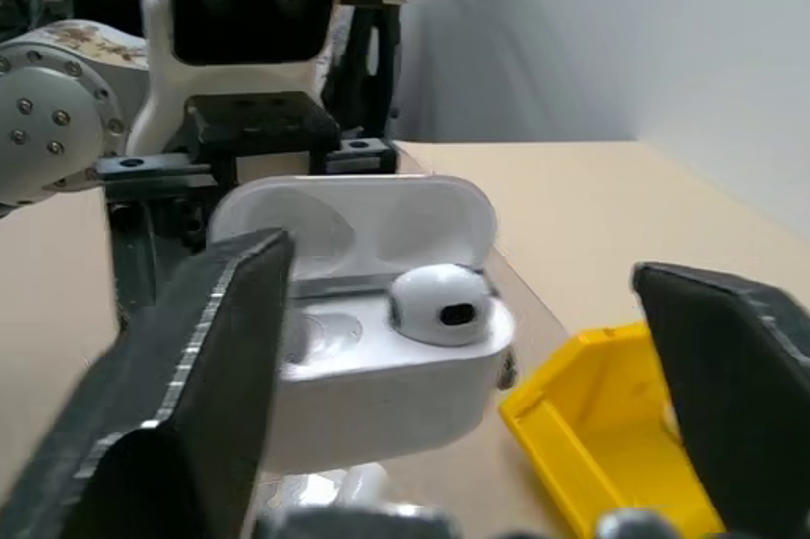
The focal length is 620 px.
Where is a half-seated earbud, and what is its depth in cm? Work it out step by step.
Pixel: (442, 297)
Endpoints: (390, 305), (491, 305)
Size in the image = 491 − 390 = 101 px
True size ≈ 1.8 cm
Distance = focal length × true size / size in the image = 620 × 1.8 / 101 = 11.0 cm
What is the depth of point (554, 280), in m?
0.52
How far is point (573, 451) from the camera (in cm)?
29.6
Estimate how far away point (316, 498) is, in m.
0.28
